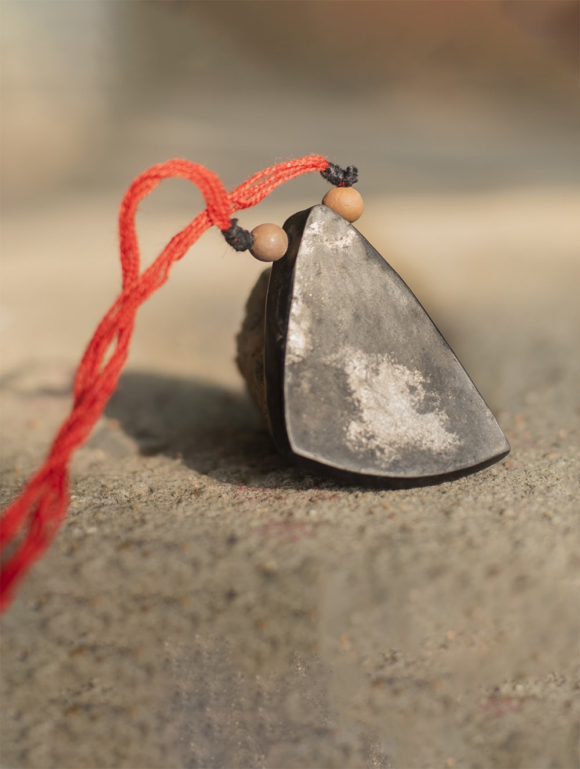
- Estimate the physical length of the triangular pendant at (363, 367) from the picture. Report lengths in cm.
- Roughly 4.6 centimetres.
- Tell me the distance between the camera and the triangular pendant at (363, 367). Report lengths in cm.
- Roughly 15.7 centimetres.
